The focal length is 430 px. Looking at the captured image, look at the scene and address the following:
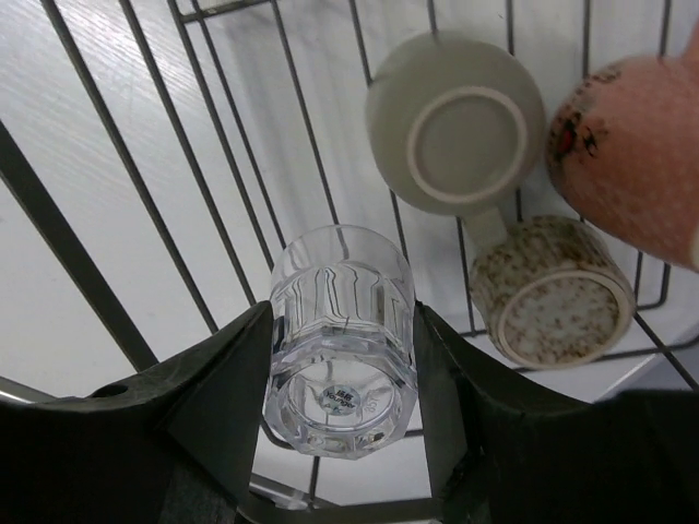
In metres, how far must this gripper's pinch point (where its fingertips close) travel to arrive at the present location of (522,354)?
0.107

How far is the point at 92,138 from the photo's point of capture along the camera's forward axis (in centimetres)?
22.1

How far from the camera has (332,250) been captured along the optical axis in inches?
6.31

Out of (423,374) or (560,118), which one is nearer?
(423,374)

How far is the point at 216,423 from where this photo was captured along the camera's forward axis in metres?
0.092

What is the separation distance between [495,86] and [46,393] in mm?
372

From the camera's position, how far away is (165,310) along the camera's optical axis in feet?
0.910

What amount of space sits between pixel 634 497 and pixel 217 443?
8.1 cm

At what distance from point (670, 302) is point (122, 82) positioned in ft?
1.083

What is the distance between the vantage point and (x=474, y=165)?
14.5cm

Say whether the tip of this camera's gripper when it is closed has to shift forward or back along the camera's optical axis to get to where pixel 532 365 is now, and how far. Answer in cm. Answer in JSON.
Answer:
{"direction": "forward", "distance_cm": 6.1}

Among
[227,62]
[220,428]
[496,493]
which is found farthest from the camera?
[227,62]

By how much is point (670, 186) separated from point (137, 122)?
0.748 feet

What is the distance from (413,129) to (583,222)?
0.134 meters

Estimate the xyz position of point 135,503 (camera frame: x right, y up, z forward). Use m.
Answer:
(-0.034, -0.037, 0.065)

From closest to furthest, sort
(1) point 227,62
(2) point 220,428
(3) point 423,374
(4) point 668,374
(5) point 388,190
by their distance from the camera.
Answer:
(2) point 220,428 → (3) point 423,374 → (1) point 227,62 → (5) point 388,190 → (4) point 668,374

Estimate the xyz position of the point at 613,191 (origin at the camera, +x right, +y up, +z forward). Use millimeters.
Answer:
(87, 23, 146)

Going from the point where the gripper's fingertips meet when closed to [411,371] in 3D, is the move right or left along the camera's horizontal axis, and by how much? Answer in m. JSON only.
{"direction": "right", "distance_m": 0.022}

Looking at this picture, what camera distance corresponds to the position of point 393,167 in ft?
0.495

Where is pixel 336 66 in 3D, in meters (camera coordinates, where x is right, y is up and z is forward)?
(-0.010, 0.090, 0.200)

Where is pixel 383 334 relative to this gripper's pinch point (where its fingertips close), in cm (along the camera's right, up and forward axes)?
(1.3, -0.5, -1.5)

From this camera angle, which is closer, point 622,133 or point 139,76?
point 622,133

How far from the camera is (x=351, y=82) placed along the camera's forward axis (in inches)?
8.01

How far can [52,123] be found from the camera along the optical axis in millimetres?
217

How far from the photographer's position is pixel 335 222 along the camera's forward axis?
0.786 ft

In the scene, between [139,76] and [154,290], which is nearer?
[139,76]

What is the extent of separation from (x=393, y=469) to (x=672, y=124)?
32.2 cm
